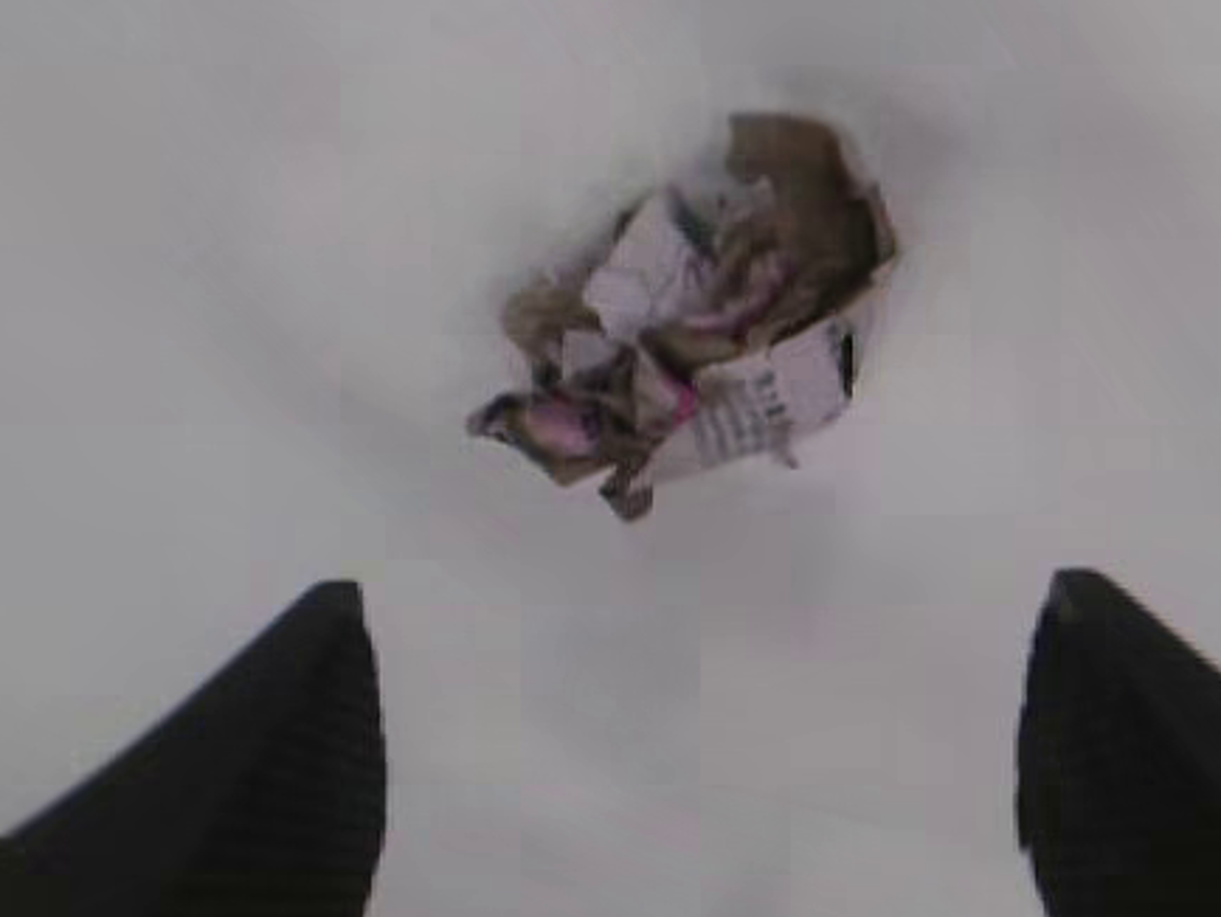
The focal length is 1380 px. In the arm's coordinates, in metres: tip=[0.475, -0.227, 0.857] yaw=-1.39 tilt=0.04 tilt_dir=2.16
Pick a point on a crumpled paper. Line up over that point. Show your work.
Crumpled paper: pixel (696, 333)
Going straight down, the gripper lands at: (699, 393)
Error right in the image ≈ -0.001 m
Error up in the image ≈ 0.007 m
Image right, in the arm's axes = (cos(yaw), sin(yaw)) = (cos(-1.39), sin(-1.39)) = (0.180, -0.984)
Image up, in the arm's axes = (-sin(yaw), cos(yaw)) = (0.984, 0.180)
Move = error right × image right + error up × image up = -0.001 × (0.180, -0.984) + 0.007 × (0.984, 0.180) = (0.007, 0.002) m
Goal = tip + move = (0.475, -0.227) + (0.007, 0.002) = (0.482, -0.225) m
Length of the move = √(0.007² + 0.002²) = 0.007 m
Already lined up (within 0.02 m)? 0.007 < 0.02, so yes
